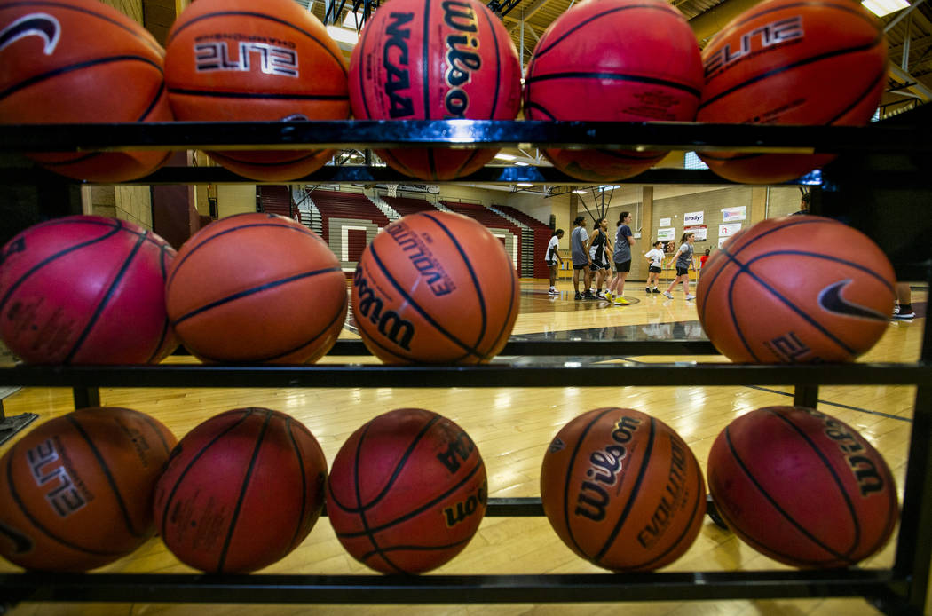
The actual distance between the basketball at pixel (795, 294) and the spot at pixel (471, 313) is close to 387 millimetres.
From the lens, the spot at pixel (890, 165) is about 692 millimetres away.
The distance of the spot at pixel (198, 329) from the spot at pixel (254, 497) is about 220 millimetres.
